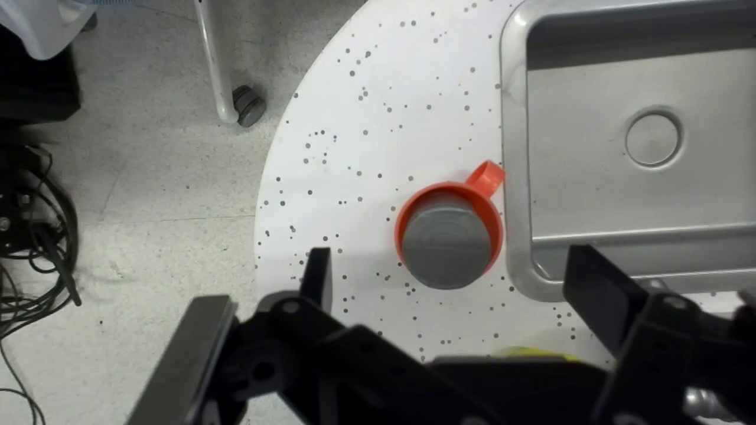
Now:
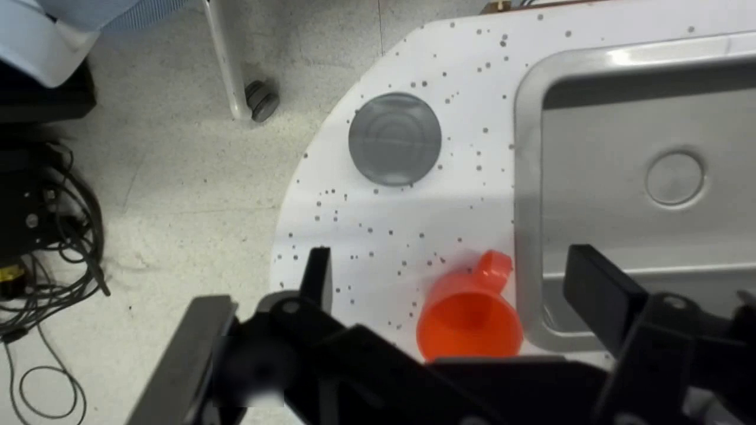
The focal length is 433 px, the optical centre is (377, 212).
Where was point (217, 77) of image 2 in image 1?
[205, 83]
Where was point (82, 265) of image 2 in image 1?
[54, 276]
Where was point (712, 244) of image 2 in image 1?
[692, 205]
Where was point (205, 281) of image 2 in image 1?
[183, 293]
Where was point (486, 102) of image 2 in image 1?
[473, 42]
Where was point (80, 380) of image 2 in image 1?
[41, 404]
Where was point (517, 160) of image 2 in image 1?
[503, 100]
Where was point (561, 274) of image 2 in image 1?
[547, 235]
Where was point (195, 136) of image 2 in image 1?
[179, 142]
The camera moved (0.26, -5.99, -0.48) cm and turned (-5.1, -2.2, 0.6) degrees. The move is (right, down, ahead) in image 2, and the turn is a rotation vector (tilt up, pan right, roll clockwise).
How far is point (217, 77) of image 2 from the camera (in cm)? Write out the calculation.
In image 1: (205, 83)
Lens distortion: small
Without the rotation = (205, 83) rotated by (5.1, 2.2, -0.6) degrees = (217, 44)
Parallax in y = 44 - 77 = -33 px
Pixels from centre = 44 - 212 = -168 px
Depth = (focal length · move down - pixels from centre · move ahead) / parallax = (433 · (-5.99) - (-168) · (-0.48)) / (-33) = (-2593.67 - 80.64) / (-33) = -2674.31 / (-33) = 81.0 cm
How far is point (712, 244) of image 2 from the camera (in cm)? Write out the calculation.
In image 1: (692, 205)
Lens distortion: small
Without the rotation = (692, 205) rotated by (5.1, 2.2, -0.6) degrees = (720, 162)
Parallax in y = 162 - 244 = -82 px
Pixels from centre = 162 - 212 = -50 px
Depth = (focal length · move down - pixels from centre · move ahead) / parallax = (433 · (-5.99) - (-50) · (-0.48)) / (-82) = (-2593.67 - 24) / (-82) = -2617.67 / (-82) = 31.9 cm
